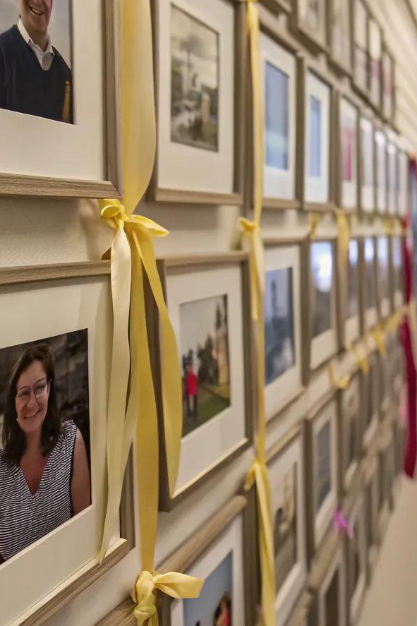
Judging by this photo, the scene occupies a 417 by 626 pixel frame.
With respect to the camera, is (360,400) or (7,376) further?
(360,400)

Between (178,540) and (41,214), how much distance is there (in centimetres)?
39

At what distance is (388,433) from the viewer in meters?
2.03

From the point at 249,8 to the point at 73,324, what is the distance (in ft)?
1.72

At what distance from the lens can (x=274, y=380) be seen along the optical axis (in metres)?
1.05

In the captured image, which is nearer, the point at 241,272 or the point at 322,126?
the point at 241,272

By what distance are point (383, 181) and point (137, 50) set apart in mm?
1524

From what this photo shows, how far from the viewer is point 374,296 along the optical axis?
1866mm

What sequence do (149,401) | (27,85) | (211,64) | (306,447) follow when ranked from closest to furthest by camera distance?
(27,85)
(149,401)
(211,64)
(306,447)

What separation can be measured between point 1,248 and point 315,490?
900 mm

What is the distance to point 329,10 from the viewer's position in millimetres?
1288

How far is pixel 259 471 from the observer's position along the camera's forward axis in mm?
946

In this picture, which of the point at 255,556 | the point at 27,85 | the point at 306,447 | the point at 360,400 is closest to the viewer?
the point at 27,85

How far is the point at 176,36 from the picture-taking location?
0.68m

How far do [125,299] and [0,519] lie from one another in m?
0.18

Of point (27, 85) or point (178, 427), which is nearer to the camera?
point (27, 85)

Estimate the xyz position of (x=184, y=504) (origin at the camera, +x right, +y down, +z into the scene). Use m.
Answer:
(-0.02, 0.20, 0.77)

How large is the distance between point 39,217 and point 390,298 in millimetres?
1776

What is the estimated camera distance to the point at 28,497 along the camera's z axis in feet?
1.65

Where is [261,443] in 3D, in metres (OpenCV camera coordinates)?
(0.07, 0.17, 0.96)

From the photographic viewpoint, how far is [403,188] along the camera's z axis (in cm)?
248

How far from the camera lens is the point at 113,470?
580mm

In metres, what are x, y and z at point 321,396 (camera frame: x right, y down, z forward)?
(0.20, 0.15, 1.31)
